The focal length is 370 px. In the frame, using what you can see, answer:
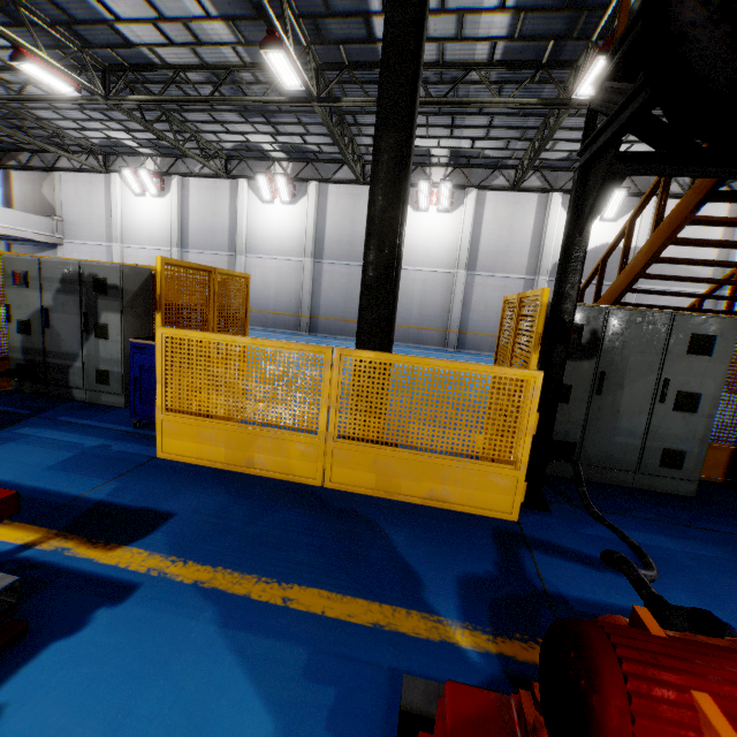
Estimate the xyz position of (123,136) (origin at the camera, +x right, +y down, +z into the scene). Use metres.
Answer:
(-12.43, -11.79, 18.72)

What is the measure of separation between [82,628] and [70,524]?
117 centimetres

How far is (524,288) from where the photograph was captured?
18.4 m

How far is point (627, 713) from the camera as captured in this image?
74 cm

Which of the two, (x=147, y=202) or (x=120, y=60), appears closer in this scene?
(x=120, y=60)

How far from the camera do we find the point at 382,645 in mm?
2158

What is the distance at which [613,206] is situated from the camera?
16688mm

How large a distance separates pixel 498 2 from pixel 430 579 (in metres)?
12.0

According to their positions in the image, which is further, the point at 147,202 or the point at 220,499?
the point at 147,202

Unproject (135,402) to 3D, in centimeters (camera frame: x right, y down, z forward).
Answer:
(-311, 45, 492)

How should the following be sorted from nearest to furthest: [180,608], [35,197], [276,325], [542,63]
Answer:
[180,608]
[542,63]
[276,325]
[35,197]

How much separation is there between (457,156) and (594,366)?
16.1 meters

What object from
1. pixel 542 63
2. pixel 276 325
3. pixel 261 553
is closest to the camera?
pixel 261 553

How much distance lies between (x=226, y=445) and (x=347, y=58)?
12404 mm

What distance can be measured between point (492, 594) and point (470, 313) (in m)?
17.6

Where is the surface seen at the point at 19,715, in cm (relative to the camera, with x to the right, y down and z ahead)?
(-156, 155, 165)

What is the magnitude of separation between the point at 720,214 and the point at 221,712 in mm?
23724

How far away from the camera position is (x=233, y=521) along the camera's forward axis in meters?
3.20

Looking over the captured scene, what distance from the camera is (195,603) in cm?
232

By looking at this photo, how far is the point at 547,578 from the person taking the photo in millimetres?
2855

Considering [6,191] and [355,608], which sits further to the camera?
[6,191]

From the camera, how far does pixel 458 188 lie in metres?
18.2

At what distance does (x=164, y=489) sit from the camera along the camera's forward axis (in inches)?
141
